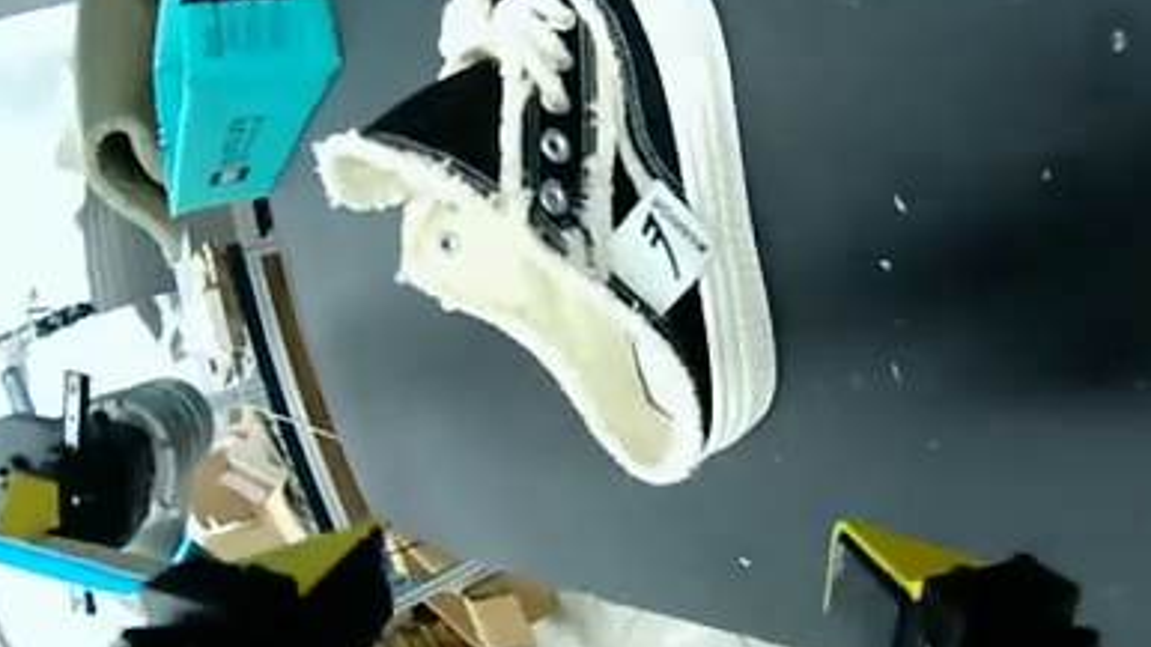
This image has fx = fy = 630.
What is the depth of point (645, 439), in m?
0.262
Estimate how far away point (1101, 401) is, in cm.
15.4
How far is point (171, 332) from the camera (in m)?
2.565
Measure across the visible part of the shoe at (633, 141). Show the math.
Actual size ≈ 15.2 cm
Opposite edges: (480, 321), (724, 35)
Size in the image = sqrt((724 - 480)^2 + (321 - 35)^2) = 376 px
